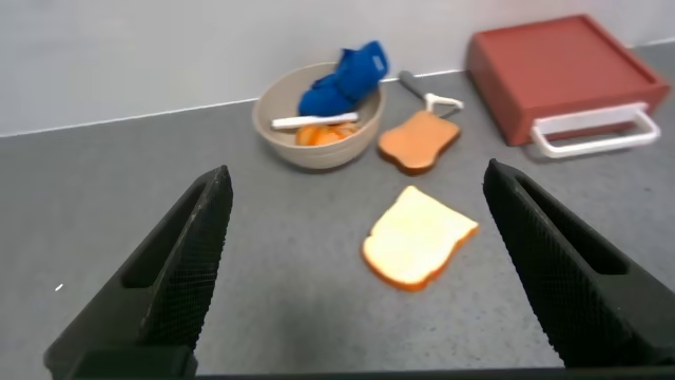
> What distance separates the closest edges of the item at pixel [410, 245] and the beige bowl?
76 millimeters
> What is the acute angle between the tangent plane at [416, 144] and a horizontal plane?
2°
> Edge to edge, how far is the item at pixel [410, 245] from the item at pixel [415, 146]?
32 millimeters
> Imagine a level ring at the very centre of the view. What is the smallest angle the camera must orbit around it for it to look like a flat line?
52°
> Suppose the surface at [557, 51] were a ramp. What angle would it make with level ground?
0°
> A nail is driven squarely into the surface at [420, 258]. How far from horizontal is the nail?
89°
